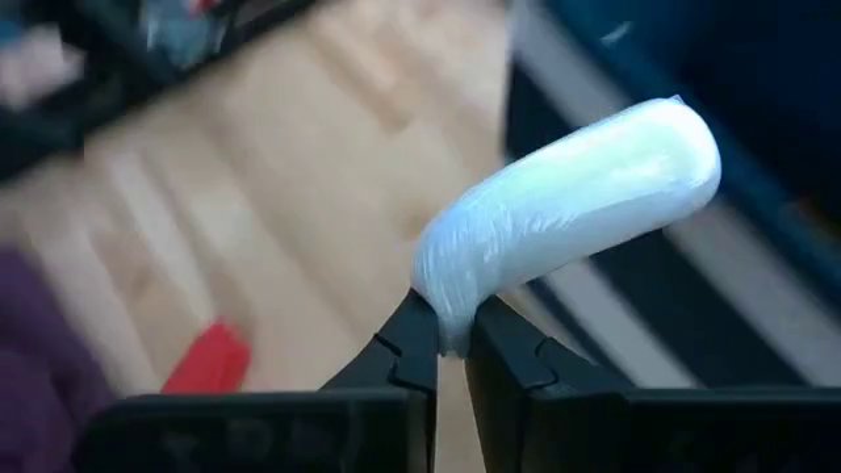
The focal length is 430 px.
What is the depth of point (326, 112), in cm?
42.3
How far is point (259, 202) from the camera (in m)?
0.388
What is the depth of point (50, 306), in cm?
33.8
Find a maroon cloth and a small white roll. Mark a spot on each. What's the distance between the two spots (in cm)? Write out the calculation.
Maroon cloth: at (54, 388), depth ≈ 28.7 cm
Small white roll: at (626, 176), depth ≈ 8.8 cm
Offset across the image ≈ 31.1 cm
Depth offset = 28.7 - 8.8 = 19.9 cm
Total distance = √(offset across the image² + depth offset²) = √(31.1² + 19.9²) = 36.9 cm
